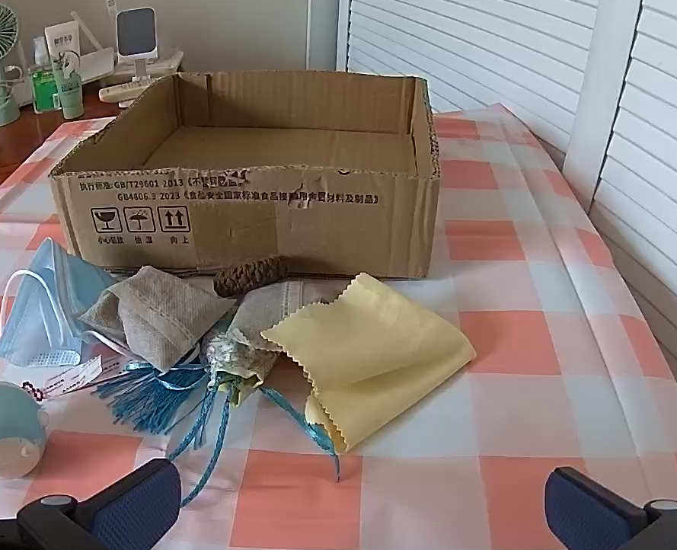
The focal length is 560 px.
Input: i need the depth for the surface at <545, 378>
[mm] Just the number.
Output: 299
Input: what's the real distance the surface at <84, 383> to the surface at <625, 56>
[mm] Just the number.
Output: 494
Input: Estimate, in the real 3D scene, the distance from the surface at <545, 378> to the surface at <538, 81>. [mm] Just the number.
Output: 440
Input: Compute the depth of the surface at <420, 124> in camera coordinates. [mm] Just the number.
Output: 472
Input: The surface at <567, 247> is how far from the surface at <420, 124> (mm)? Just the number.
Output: 162
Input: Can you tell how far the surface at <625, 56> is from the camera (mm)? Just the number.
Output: 434
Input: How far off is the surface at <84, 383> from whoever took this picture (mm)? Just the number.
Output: 296
